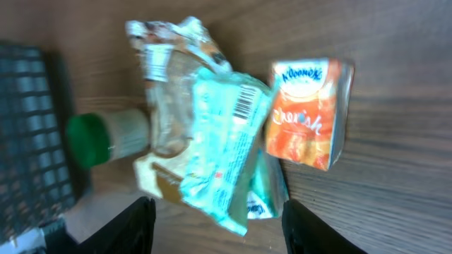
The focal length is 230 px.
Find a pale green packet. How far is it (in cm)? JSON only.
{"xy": [233, 98], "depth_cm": 17.9}
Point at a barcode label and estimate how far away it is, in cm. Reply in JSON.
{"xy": [244, 109], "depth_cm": 17.4}
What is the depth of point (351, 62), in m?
0.162
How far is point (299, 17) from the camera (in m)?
0.178
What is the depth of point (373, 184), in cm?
16.7
